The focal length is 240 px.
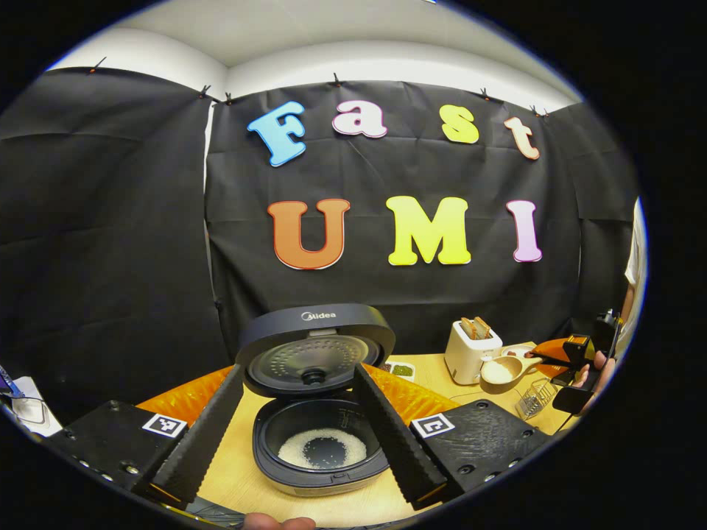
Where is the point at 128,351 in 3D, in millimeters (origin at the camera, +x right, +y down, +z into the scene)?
(-718, 333, 452)

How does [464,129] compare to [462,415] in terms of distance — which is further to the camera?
[464,129]

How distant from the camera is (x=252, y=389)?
29.2 cm

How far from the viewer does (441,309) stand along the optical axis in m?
0.846

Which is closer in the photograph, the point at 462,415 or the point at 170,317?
the point at 462,415

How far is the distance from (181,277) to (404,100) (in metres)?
1.239

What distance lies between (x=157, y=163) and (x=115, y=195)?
21.8 centimetres

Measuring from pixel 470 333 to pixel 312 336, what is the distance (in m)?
0.546

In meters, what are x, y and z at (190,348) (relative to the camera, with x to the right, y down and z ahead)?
(-0.628, 0.384, 0.710)

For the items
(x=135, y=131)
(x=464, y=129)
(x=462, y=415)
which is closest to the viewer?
(x=462, y=415)

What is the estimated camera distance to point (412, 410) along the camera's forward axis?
0.087 m

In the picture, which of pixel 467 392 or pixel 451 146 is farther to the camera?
pixel 451 146

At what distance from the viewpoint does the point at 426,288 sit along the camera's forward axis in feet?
2.803

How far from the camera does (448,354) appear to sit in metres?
0.688

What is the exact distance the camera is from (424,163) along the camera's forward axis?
2.692 ft

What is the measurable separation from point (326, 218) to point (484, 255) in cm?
62.8

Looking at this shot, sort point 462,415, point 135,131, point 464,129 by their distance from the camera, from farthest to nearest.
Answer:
point 464,129, point 135,131, point 462,415

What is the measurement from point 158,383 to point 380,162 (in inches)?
50.83

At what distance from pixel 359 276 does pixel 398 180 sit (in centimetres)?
43.9

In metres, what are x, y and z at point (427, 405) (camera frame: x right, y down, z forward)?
(0.039, 0.075, 0.090)

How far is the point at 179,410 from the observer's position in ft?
0.207

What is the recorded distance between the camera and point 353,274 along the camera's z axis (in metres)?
0.860

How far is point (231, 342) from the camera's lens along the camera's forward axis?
35.61 inches
